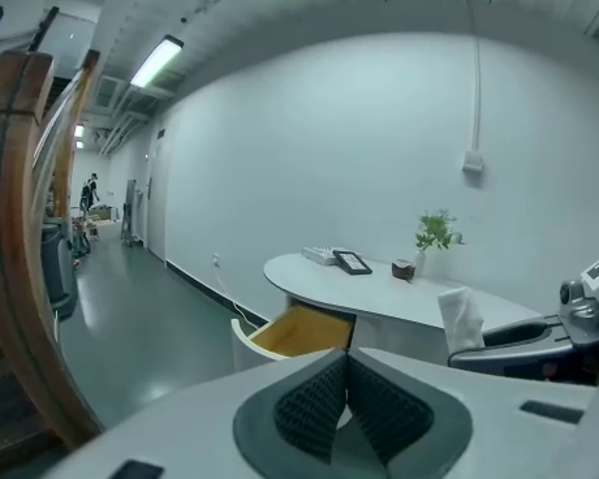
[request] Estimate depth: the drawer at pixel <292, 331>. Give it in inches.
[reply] That's 26.7 in.
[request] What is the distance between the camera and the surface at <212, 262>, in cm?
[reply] 178.3 cm or so.
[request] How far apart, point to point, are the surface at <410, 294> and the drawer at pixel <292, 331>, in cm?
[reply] Estimated: 44.1 cm.
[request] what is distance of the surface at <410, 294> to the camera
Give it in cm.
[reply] I'd say 56.0 cm.
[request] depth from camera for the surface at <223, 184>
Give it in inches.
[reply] Approximately 64.5 in.
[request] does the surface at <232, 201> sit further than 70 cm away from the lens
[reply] Yes.
